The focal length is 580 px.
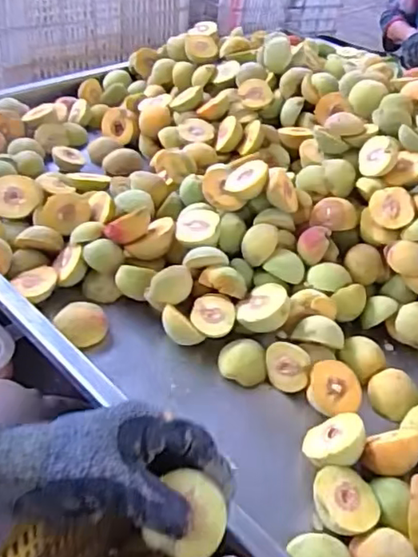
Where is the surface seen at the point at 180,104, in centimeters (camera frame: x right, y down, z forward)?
(-4.8, -29.2, 93.4)

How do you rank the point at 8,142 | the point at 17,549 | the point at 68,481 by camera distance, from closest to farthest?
the point at 68,481, the point at 17,549, the point at 8,142

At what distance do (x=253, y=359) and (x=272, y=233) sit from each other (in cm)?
16.5

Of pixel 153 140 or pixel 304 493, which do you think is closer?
pixel 304 493

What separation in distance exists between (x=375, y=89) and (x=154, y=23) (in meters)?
0.74

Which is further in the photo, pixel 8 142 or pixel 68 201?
pixel 8 142

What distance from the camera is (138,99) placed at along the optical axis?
39.41 inches

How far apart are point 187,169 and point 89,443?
1.600ft

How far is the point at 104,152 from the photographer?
95.4cm

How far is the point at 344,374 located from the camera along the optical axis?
2.056 ft

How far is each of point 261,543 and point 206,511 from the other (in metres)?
0.10

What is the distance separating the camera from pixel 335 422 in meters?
0.58

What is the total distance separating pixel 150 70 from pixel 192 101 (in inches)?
7.15

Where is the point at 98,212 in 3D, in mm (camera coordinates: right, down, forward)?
(-143, -87, 753)

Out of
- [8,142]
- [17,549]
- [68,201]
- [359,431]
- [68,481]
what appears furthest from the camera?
[8,142]

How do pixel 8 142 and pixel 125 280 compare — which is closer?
pixel 125 280

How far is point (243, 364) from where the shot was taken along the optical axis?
63.8 cm

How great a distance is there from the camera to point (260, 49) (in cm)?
94.9

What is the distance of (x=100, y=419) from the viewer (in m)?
0.40

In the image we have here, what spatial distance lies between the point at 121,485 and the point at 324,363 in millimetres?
304

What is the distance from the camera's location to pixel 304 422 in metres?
0.61

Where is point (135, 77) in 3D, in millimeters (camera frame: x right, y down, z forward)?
(-148, -402, 1115)

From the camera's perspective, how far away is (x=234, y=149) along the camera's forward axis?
874 mm
